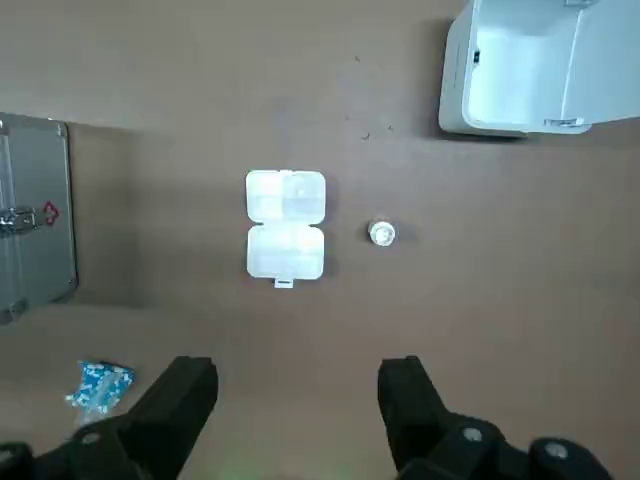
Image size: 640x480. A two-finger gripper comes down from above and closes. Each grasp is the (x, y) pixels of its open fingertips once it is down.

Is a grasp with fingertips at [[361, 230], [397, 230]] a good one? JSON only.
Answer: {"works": true}

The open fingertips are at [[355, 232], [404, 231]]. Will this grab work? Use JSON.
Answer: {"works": true}

